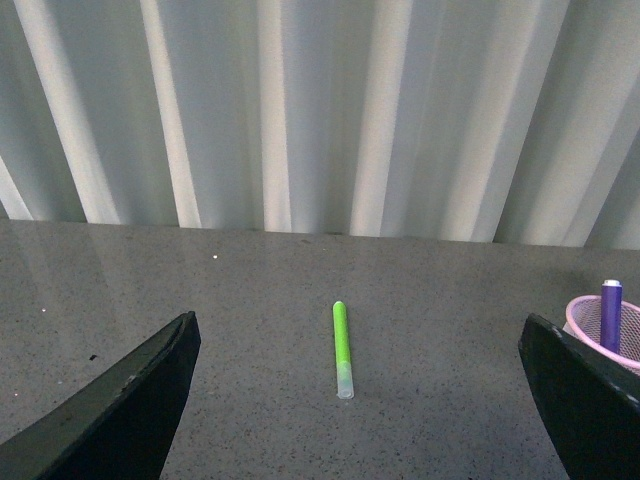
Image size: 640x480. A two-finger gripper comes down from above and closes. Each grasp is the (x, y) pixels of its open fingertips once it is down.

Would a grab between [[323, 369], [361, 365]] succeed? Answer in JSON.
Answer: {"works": true}

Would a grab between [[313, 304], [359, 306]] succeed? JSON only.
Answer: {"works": false, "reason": "slips"}

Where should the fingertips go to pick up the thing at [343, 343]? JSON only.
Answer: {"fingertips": [[325, 345], [356, 346]]}

